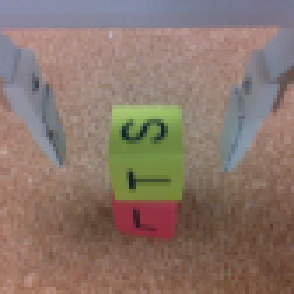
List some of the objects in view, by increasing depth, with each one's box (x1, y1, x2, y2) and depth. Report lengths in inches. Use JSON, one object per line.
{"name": "green letter block", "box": [108, 105, 186, 200], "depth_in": 6.8}
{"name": "red letter block", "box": [112, 196, 178, 238], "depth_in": 8.0}

